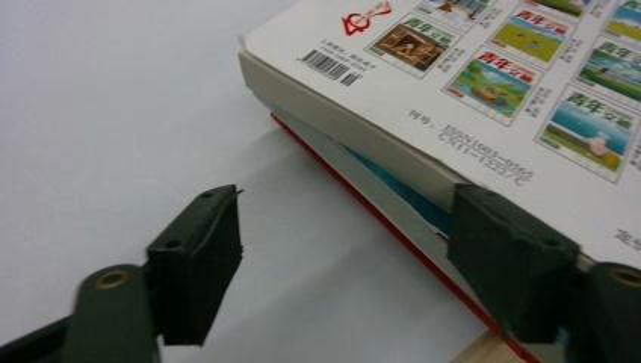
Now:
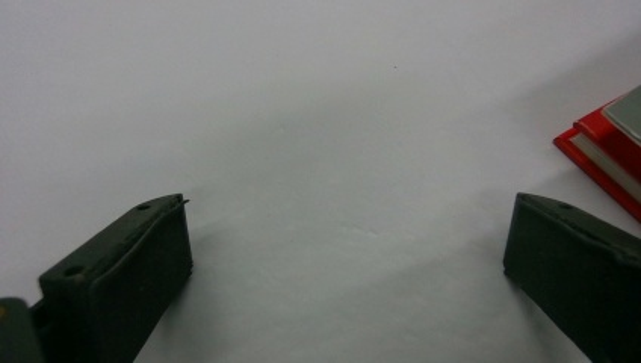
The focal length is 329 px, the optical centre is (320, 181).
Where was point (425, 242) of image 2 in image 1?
[185, 178]
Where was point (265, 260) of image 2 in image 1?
[90, 201]
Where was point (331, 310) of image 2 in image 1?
[125, 219]
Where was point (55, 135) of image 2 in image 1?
out of view
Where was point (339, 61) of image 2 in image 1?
[151, 85]
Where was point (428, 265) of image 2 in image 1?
[184, 189]
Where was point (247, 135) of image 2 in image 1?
[86, 136]
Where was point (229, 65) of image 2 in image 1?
[79, 97]
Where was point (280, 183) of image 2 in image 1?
[104, 160]
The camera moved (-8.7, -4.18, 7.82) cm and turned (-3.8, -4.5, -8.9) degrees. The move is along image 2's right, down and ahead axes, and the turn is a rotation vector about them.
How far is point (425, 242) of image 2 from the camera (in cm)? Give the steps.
Same point in image 1: (185, 178)
Lens distortion: small
With the camera's turn undone = (185, 178) rotated by (3.8, 4.5, 8.9) degrees = (217, 138)
Shift in x = 217 - 425 = -208 px
Pixels from centre = 217 - 320 = -103 px
Depth = (focal length × move right - pixels from centre × move ahead) / shift = (329 × (-8.7) - (-103) × 7.82) / (-208) = (-2862.3 - (-805.46)) / (-208) = -2056.84 / (-208) = 9.9 cm
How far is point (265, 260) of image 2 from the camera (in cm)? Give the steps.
Same point in image 1: (90, 201)
Lens distortion: small
With the camera's turn undone = (90, 201) rotated by (3.8, 4.5, 8.9) degrees = (127, 147)
Shift in x = 127 - 265 = -138 px
Pixels from centre = 127 - 320 = -193 px
Depth = (focal length × move right - pixels from centre × move ahead) / shift = (329 × (-8.7) - (-193) × 7.82) / (-138) = (-2862.3 - (-1509.26)) / (-138) = -1353.04 / (-138) = 9.8 cm
